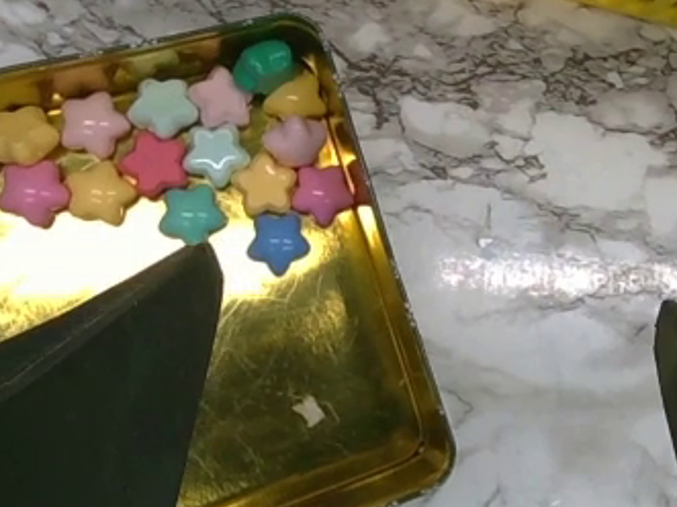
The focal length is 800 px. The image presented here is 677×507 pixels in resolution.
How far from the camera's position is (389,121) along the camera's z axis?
331mm

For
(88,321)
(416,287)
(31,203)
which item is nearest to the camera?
(88,321)

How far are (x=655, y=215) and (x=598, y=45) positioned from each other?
8.1cm

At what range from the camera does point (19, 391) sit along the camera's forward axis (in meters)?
0.097

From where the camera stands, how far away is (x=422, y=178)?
33.1cm

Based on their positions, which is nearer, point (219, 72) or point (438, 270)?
point (219, 72)

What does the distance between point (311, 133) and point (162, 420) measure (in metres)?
0.189

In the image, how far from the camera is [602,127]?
34.2cm

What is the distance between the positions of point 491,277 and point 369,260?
0.174 feet

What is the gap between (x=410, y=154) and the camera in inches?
13.05

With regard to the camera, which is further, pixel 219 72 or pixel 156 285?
pixel 219 72

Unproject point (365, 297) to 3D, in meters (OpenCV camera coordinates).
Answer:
(0.011, 0.017, 0.321)

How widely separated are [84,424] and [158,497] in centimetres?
3.1

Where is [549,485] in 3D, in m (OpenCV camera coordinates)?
(0.088, 0.097, 0.328)

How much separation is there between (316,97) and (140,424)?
0.204m

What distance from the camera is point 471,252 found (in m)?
0.331

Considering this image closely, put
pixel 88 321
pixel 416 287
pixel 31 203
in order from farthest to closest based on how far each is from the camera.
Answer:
pixel 416 287, pixel 31 203, pixel 88 321

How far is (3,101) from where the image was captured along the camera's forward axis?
11.72 inches

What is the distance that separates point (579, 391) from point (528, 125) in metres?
0.116

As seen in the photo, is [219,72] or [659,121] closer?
[219,72]

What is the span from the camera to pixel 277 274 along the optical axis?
31.2cm

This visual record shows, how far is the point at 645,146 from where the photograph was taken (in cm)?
34.4

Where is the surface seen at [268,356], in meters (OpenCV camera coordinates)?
(-0.026, 0.039, 0.316)
